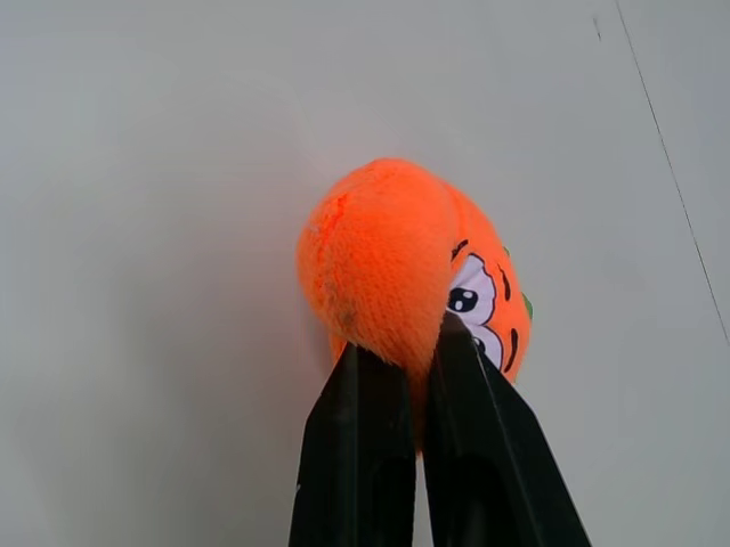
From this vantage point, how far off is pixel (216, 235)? 12.6 cm
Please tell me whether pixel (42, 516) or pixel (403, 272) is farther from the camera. Pixel (42, 516)
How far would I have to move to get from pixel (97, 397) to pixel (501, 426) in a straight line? 10.1 cm
